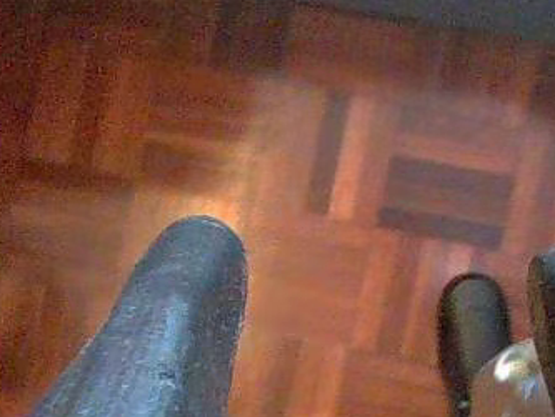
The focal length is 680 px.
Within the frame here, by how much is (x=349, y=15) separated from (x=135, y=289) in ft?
2.096

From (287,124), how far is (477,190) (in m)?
0.201

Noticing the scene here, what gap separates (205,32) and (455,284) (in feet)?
1.164

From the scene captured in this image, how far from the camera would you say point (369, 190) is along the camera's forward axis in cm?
67.4

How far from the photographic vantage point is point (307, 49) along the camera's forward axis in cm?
68.3

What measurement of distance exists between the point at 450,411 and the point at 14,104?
54.4 cm

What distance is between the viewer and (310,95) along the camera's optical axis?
2.243ft

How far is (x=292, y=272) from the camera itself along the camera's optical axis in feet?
2.253

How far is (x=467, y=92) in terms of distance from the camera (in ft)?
2.167

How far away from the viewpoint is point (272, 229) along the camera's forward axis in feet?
2.264

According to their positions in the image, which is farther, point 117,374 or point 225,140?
point 225,140

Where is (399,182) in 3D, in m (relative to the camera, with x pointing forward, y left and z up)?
(0.670, -0.123, 0.025)

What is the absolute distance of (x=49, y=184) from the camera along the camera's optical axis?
0.727 meters

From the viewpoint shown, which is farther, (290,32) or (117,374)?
(290,32)

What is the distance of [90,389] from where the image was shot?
62mm

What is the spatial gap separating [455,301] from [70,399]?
0.609 meters

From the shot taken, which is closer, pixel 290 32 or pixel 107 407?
pixel 107 407

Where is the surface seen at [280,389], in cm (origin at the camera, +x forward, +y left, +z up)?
(68.7, -0.6, -18.4)

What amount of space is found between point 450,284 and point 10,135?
47.6cm

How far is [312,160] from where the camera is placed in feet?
2.243

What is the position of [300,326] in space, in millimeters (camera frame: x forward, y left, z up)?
(684, -26, -119)
